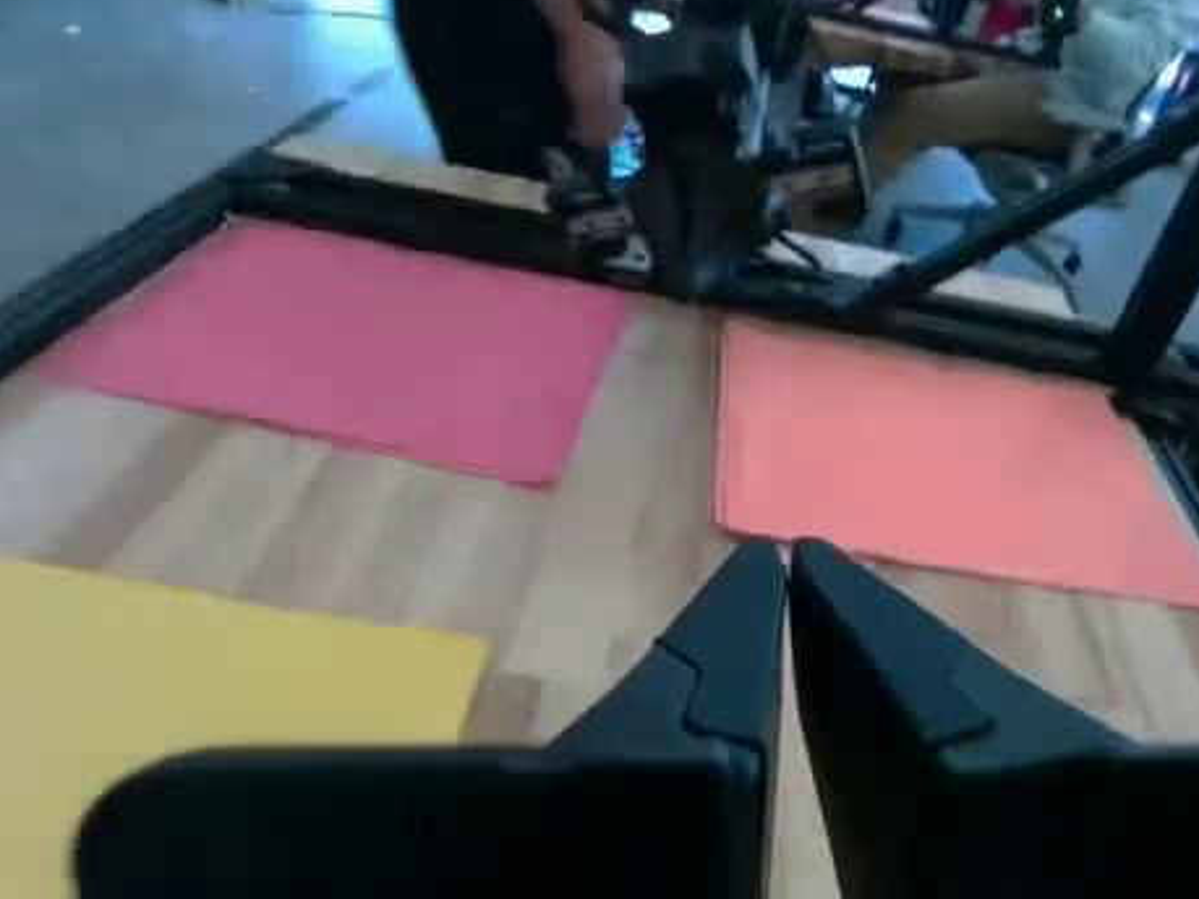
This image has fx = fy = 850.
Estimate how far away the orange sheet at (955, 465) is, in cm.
60.0
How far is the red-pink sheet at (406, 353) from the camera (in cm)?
59.2
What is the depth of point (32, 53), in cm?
310.8
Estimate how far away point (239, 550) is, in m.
0.424
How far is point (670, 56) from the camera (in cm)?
46.1
